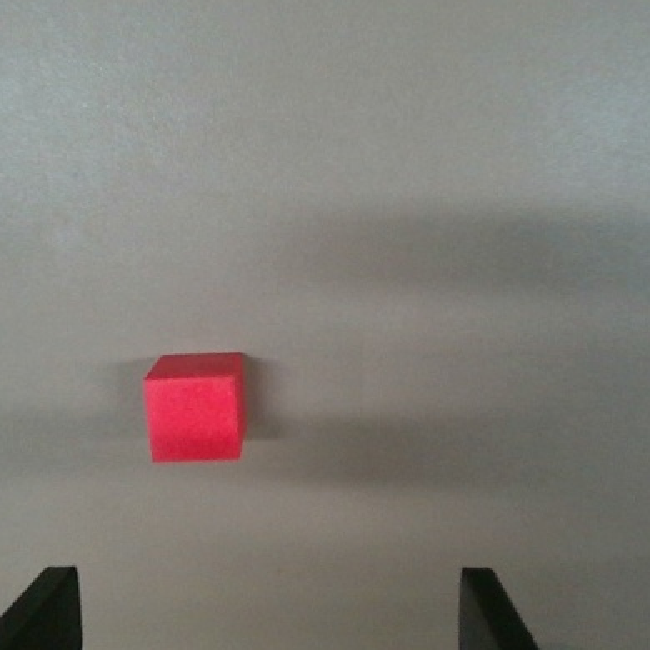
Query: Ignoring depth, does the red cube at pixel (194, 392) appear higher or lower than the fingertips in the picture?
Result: The red cube at pixel (194, 392) is higher in the picture.
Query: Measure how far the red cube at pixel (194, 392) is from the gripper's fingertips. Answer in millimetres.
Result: The gap is 82 mm.
